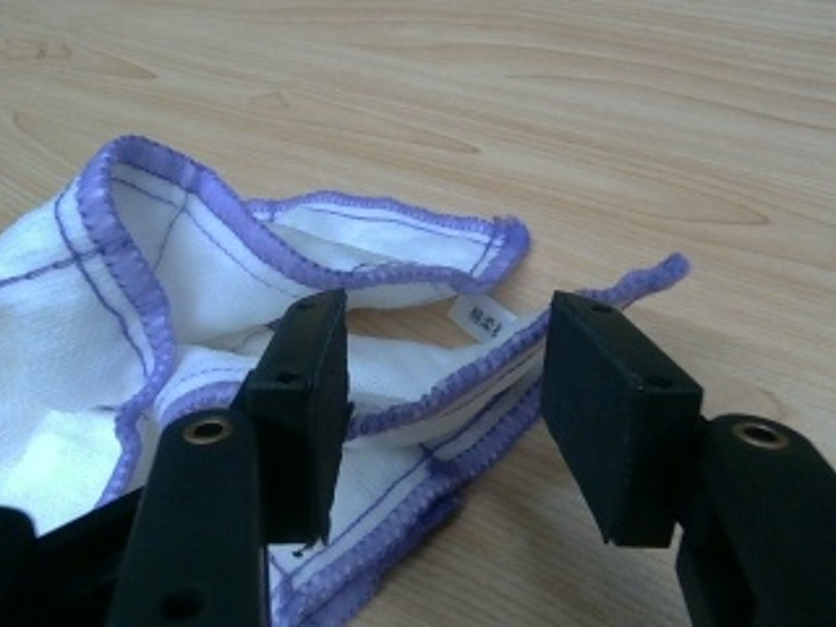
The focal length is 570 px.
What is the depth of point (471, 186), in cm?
20.5
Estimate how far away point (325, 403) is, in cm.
8.1
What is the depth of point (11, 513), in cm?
5.9
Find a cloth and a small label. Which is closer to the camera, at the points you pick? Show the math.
Cloth: at (92, 333), depth ≈ 12.2 cm
Small label: at (479, 314), depth ≈ 17.2 cm
Depths: 12.2 < 17.2
Closer: cloth
